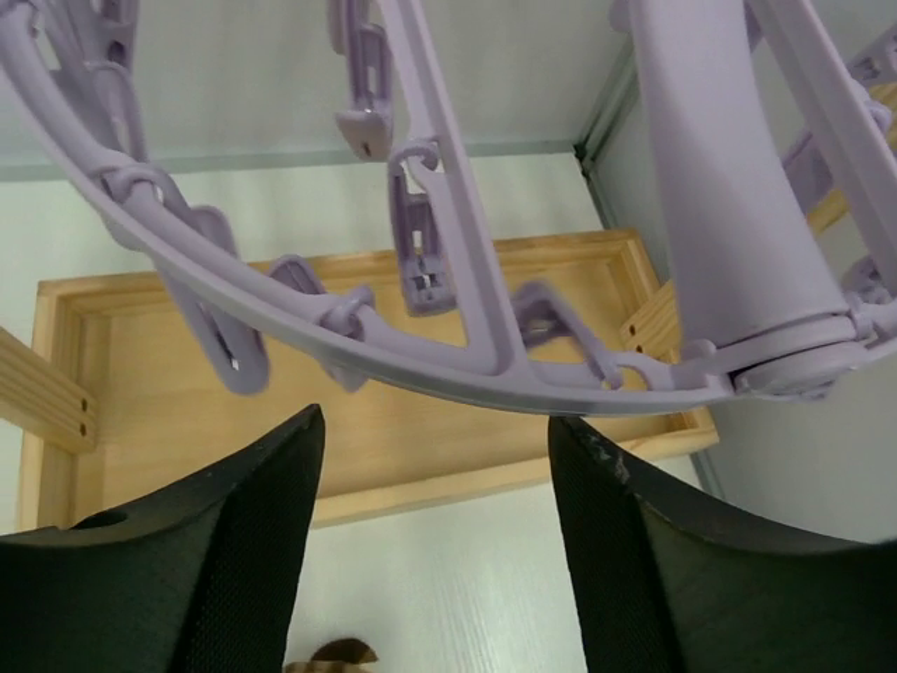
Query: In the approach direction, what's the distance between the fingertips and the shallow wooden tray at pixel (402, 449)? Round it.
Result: 16 cm.
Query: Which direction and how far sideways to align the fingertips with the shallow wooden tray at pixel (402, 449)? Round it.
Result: 4 cm left.
